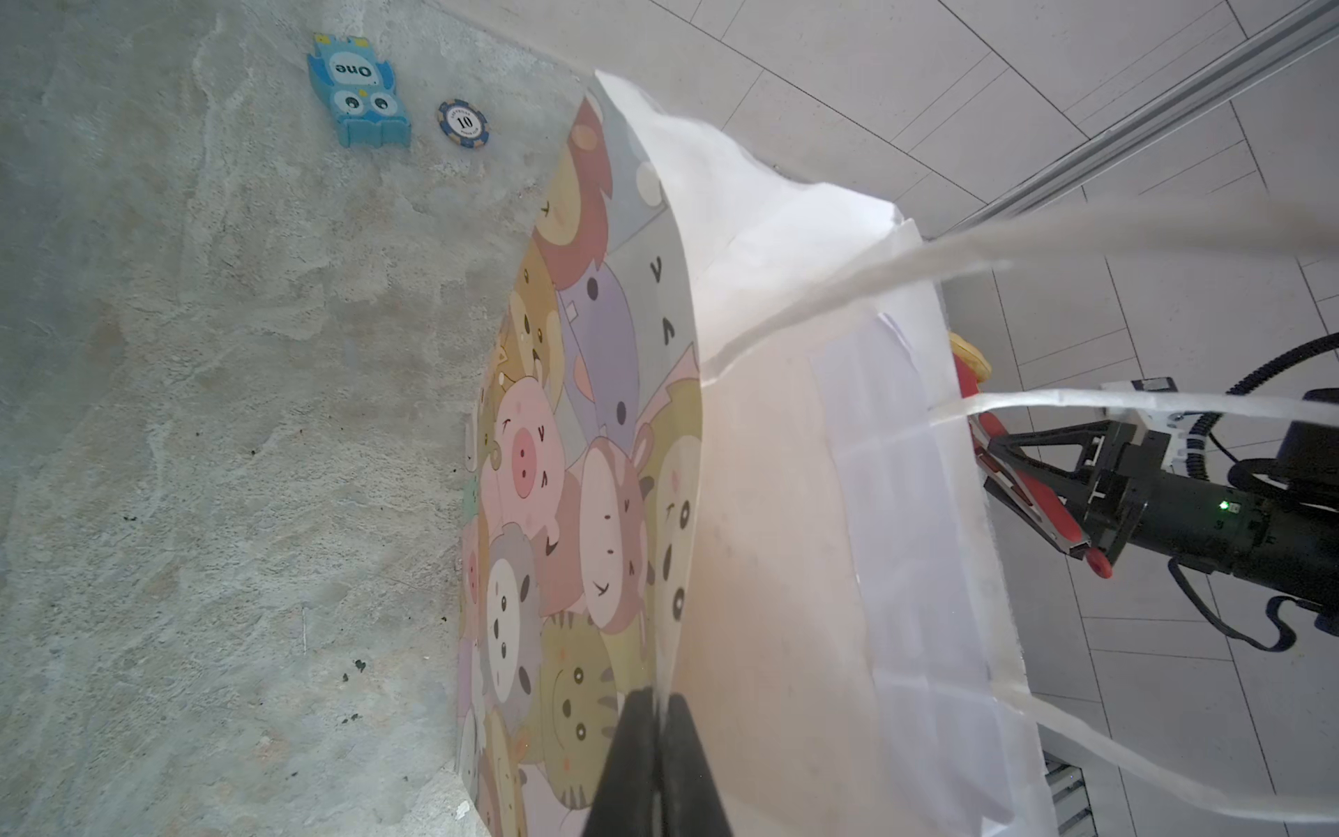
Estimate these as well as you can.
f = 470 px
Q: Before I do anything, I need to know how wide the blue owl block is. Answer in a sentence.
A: The width of the blue owl block is 5.2 centimetres.
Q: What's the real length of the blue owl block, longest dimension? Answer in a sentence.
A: The maximum extent of the blue owl block is roughly 7.9 centimetres.
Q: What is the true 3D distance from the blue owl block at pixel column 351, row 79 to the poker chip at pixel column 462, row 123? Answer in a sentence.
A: From the blue owl block at pixel column 351, row 79 to the poker chip at pixel column 462, row 123 it is 7.8 centimetres.
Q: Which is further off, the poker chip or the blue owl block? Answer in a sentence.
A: As for the poker chip and the blue owl block, the farther away is the poker chip.
